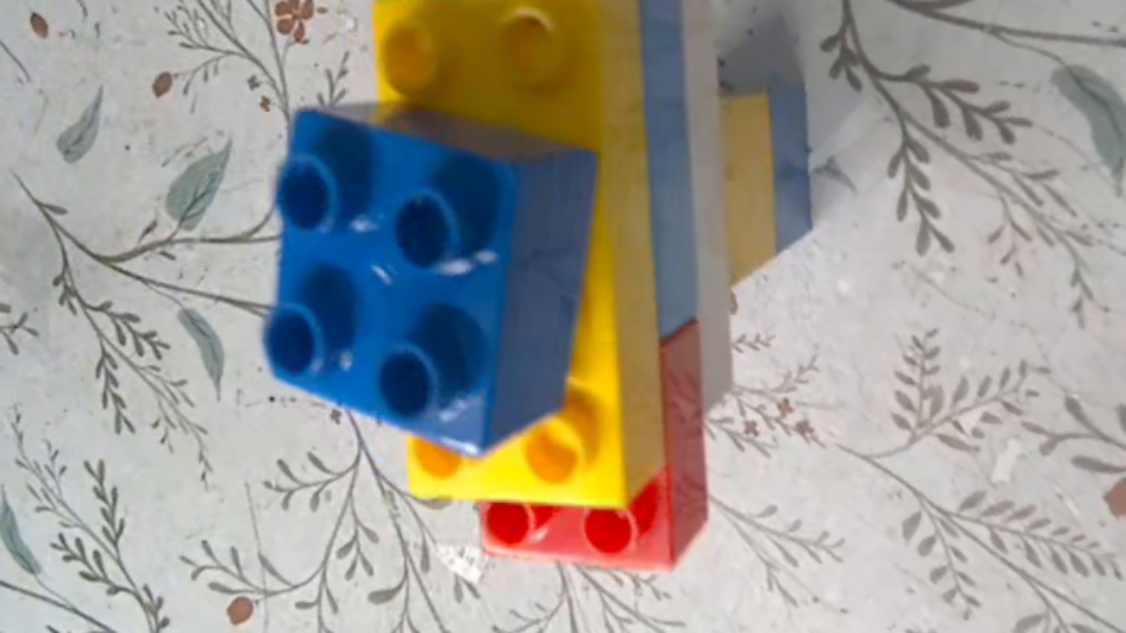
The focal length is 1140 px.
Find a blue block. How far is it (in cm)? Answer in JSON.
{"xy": [436, 215], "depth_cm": 12.5}
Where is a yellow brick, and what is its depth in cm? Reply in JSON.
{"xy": [525, 53], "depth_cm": 14.3}
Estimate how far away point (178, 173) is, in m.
0.335
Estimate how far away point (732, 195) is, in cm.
21.1
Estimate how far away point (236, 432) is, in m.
0.336
